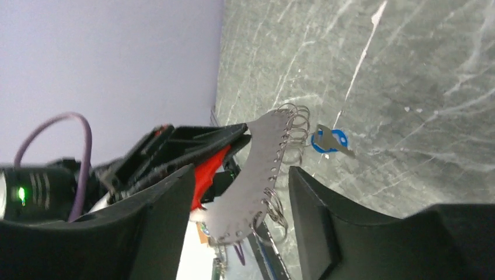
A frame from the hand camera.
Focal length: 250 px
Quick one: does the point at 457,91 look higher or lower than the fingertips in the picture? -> In the picture, the point at 457,91 appears higher than the fingertips.
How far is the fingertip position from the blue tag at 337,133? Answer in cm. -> About 18.5 centimeters straight-line.
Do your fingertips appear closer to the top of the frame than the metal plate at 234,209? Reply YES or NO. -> YES.
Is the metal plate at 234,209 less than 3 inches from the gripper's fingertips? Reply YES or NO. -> YES
